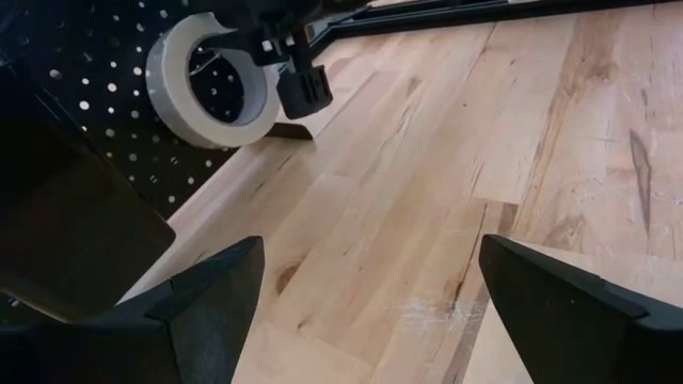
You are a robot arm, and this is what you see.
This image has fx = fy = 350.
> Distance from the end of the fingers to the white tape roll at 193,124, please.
About 22.8 cm
